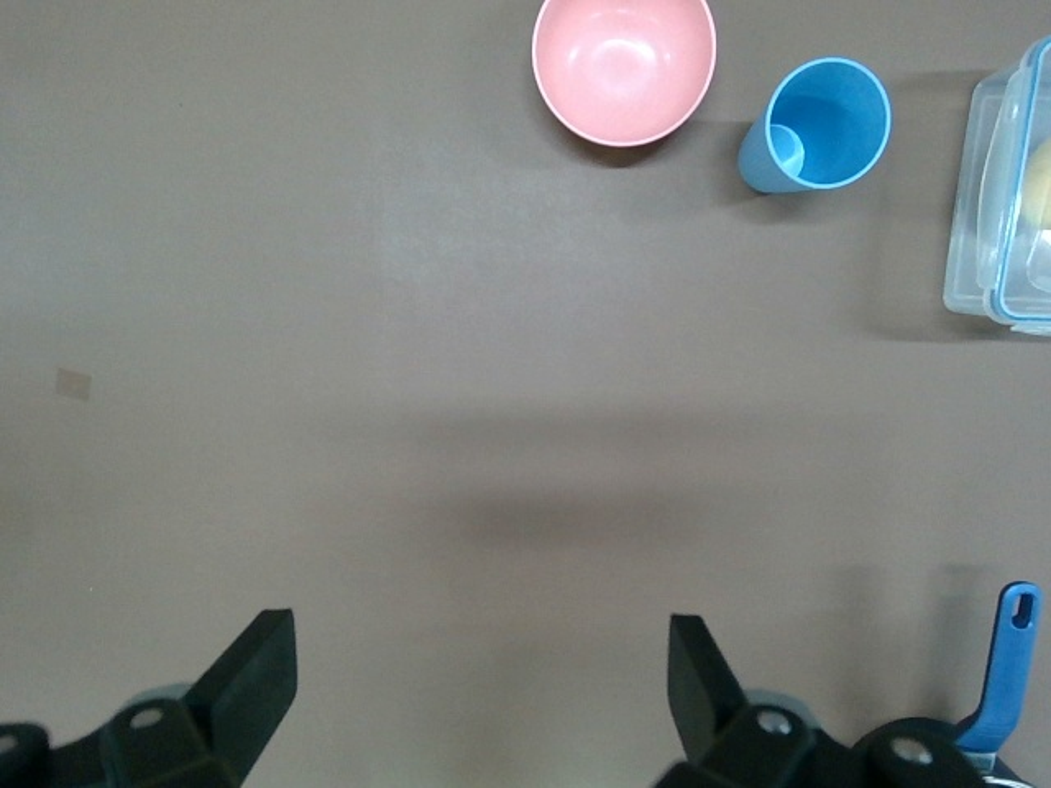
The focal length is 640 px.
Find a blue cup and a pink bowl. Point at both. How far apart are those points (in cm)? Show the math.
Blue cup: at (823, 130), depth ≈ 48.1 cm
Pink bowl: at (621, 66), depth ≈ 50.0 cm
Difference in the image plane ≈ 16.2 cm
Depth difference = 50.0 - 48.1 = 1.9 cm
Total distance = sqrt(difference in the image plane^2 + depth difference^2) = sqrt(16.2^2 + 1.9^2) = 16.3 cm
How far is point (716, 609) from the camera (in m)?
0.583
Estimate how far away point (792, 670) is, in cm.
59.1
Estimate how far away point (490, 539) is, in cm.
57.5
